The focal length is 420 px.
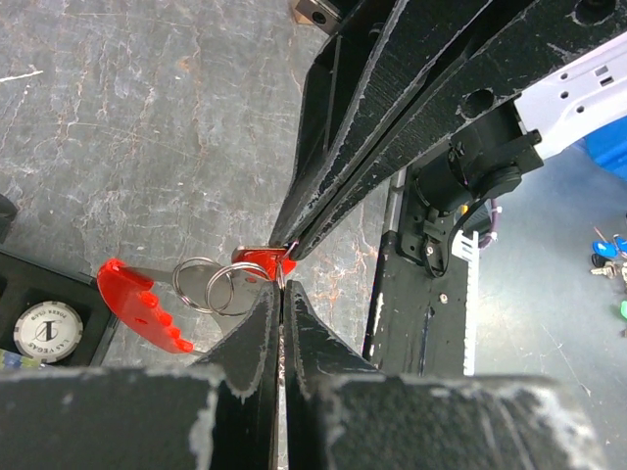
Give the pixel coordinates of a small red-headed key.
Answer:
(263, 262)

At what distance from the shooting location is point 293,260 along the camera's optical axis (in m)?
0.17

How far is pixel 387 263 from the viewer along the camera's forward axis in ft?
1.51

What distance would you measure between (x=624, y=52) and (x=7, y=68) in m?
0.52

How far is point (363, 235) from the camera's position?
1.519 ft

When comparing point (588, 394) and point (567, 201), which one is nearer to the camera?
point (588, 394)

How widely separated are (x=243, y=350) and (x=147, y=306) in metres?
0.11

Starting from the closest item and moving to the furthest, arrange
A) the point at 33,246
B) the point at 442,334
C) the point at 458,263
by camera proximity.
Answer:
the point at 33,246 → the point at 442,334 → the point at 458,263

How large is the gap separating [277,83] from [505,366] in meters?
0.41

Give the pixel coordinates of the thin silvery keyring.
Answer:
(203, 284)

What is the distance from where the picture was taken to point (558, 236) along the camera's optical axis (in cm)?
62.3

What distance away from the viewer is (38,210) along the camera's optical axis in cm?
32.0

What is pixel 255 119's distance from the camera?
0.45 m

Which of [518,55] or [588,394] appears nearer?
[518,55]

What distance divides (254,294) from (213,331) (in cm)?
21.4

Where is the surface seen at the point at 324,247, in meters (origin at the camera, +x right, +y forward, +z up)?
(0.011, 0.433, -0.012)

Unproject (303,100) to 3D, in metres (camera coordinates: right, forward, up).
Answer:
(-0.004, 0.168, 0.053)

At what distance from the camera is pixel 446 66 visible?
0.12 metres

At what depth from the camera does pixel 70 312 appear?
0.891ft
